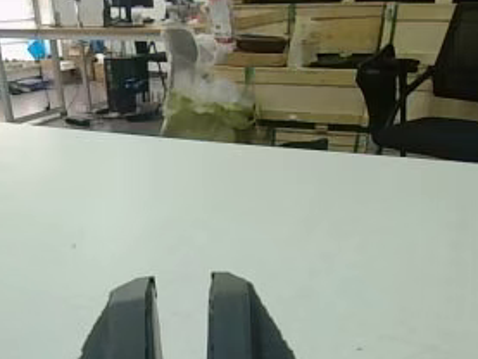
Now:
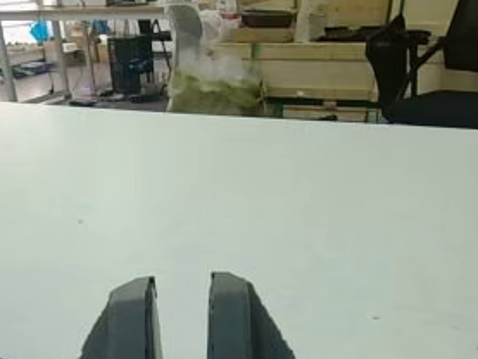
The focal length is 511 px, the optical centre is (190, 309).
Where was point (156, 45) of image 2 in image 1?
[151, 66]
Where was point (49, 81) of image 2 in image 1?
[45, 98]
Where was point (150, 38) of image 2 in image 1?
[147, 59]
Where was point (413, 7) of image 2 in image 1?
[403, 36]
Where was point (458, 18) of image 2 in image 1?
[446, 47]
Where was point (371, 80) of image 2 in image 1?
[362, 105]
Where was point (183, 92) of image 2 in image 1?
[178, 112]
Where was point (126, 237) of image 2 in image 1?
[119, 262]
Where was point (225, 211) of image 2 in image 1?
[216, 238]
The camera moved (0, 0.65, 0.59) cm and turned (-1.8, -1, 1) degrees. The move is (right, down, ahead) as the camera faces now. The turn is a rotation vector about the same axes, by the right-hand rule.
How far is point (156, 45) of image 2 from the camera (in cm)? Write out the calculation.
Same point in image 1: (151, 66)
Lens distortion: small
Corrected for the turn = (151, 66) rotated by (1.8, 1, -1) degrees = (155, 47)
Parallax in y = 47 - 45 = 2 px, too small to triangulate
Depth ≈ 442.9 cm
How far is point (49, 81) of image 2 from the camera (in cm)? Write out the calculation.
Same point in image 1: (45, 98)
Lens distortion: small
Corrected for the turn = (45, 98) rotated by (1.8, 1, -1) degrees = (49, 83)
Parallax in y = 83 - 81 = 2 px, too small to triangulate
Depth ≈ 459.8 cm
